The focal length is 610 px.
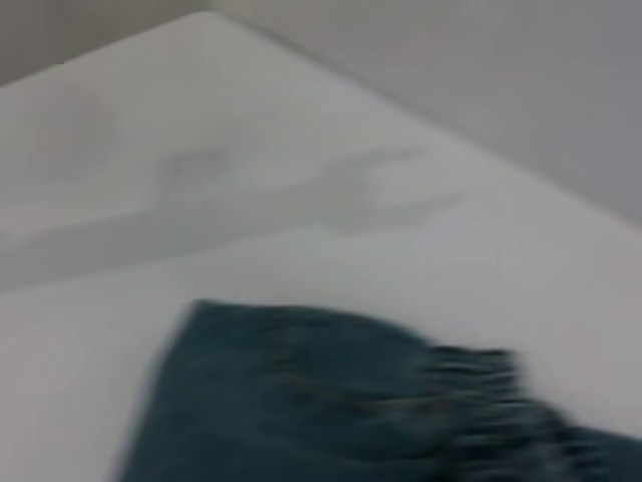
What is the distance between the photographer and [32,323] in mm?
384

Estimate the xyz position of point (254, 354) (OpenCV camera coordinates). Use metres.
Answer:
(-0.042, 0.064, 0.343)

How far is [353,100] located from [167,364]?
0.30 m

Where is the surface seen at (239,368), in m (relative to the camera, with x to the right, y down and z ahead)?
(-0.049, 0.070, 0.338)

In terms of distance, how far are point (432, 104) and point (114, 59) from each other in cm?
36.6

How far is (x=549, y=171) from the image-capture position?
0.43 meters

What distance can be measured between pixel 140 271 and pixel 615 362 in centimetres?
29.2

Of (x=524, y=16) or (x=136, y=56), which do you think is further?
(x=136, y=56)

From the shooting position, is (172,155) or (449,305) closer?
(449,305)

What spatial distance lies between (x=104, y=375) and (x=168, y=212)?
14.4cm

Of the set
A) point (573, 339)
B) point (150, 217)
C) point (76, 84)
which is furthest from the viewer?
point (76, 84)

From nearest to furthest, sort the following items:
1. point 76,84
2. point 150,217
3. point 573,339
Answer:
point 573,339 < point 150,217 < point 76,84

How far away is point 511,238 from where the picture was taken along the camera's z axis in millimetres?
391

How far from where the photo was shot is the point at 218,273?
1.313ft

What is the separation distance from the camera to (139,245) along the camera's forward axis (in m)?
0.43

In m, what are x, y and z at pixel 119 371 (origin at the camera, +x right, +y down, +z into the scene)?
(-0.119, 0.073, 0.349)

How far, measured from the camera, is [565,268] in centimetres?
36.7

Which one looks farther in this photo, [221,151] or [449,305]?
[221,151]

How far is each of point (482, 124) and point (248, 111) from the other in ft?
0.69

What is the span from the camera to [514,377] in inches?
12.48

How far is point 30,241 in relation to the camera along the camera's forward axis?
0.45 metres

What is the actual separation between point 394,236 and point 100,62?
0.43 m

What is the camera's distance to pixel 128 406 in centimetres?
33.1
